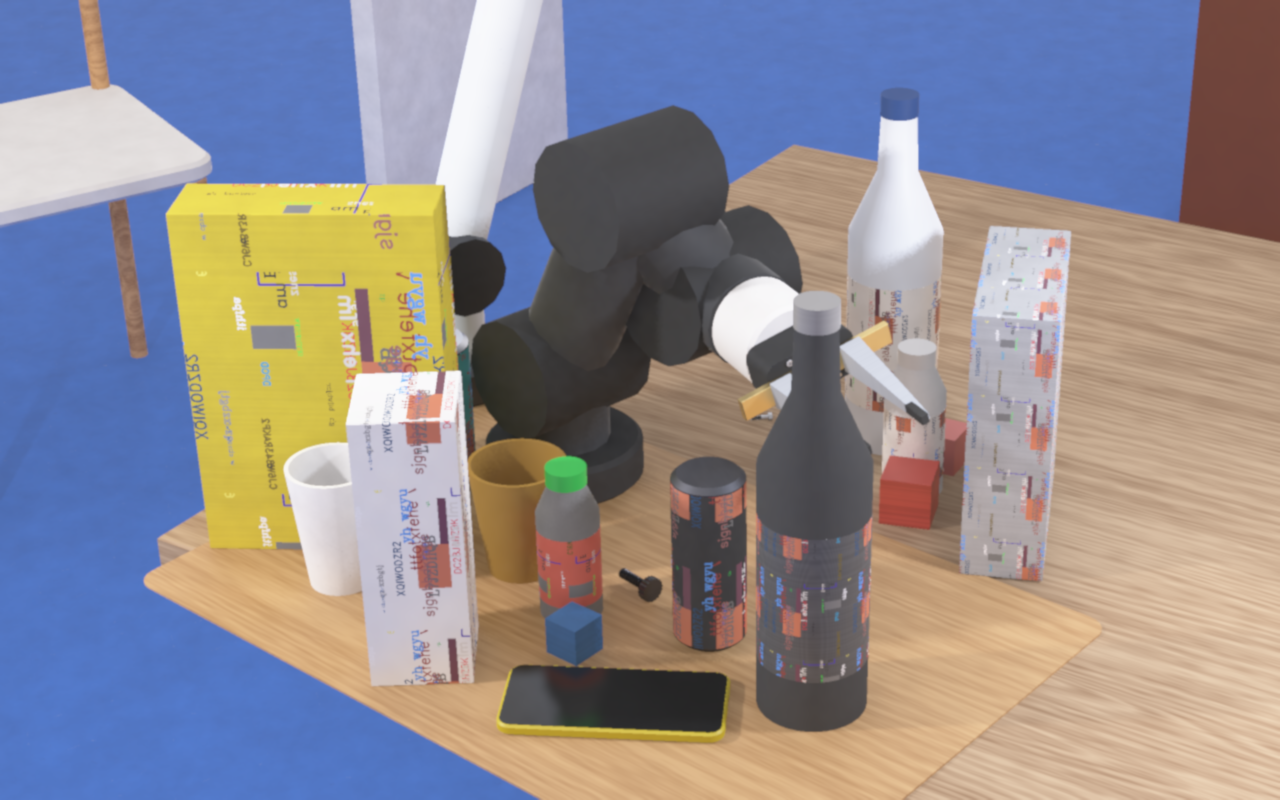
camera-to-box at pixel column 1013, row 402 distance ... 5.1 ft
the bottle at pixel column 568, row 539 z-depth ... 5.1 ft
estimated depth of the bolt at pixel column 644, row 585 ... 5.3 ft
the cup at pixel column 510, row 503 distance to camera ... 5.2 ft
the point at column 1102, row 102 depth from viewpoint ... 14.9 ft
